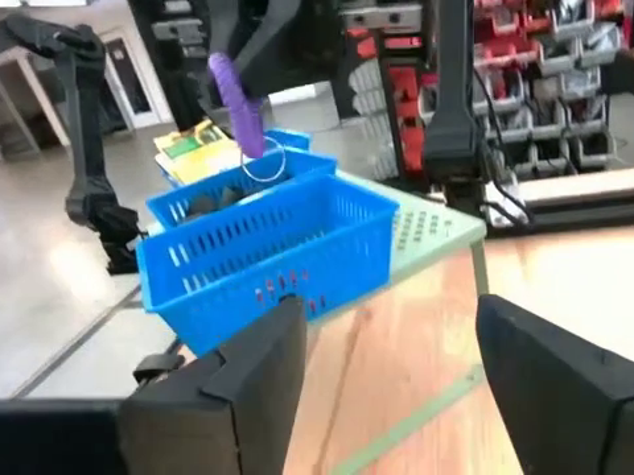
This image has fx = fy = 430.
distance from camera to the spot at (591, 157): 1.95 m
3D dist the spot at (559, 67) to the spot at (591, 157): 0.48 m
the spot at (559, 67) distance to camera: 1.77 m
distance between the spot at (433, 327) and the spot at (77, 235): 4.08 m
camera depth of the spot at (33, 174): 5.60 m
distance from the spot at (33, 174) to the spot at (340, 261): 6.47 m
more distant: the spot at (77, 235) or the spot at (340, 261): the spot at (77, 235)
